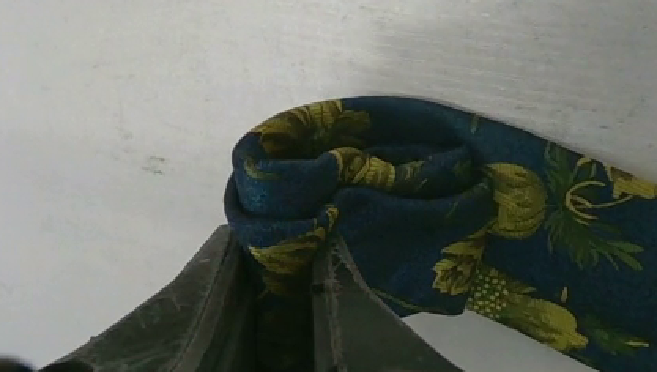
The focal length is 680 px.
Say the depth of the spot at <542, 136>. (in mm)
It's about 168 millimeters away.

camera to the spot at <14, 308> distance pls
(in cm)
Approximately 25.6 centimeters.

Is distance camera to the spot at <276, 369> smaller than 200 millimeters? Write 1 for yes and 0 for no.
1

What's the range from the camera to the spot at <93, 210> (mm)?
That's 228 millimeters.

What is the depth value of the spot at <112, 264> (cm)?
23.2 centimeters or so.

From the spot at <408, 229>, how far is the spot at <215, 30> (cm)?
Somewhere around 8.3 centimeters.

